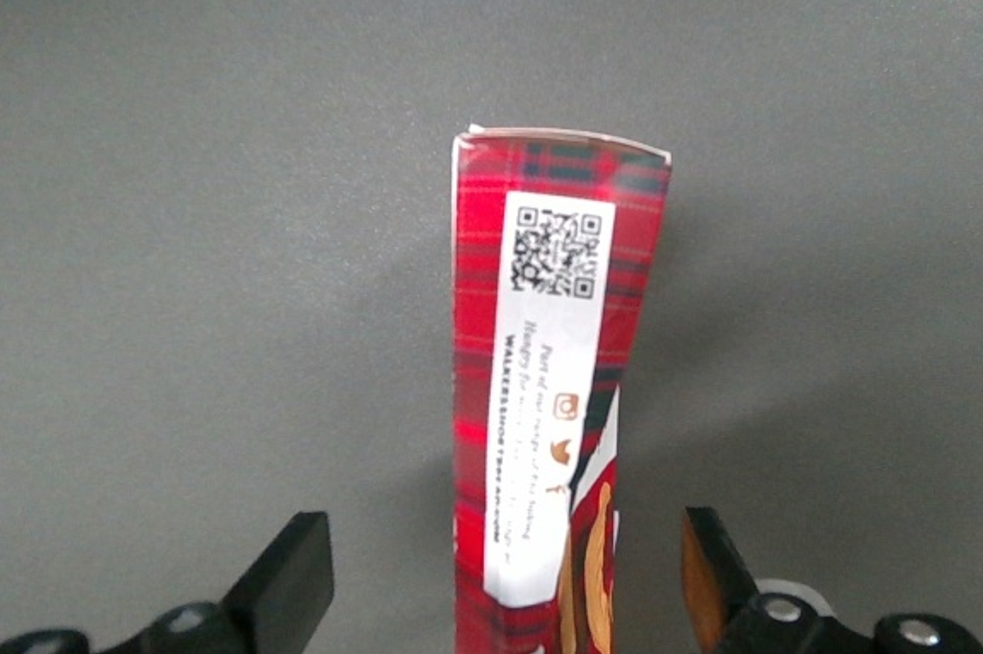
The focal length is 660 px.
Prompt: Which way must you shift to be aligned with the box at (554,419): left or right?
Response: Right.

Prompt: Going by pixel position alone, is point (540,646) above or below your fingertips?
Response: Below.

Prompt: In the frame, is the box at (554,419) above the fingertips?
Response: Yes.

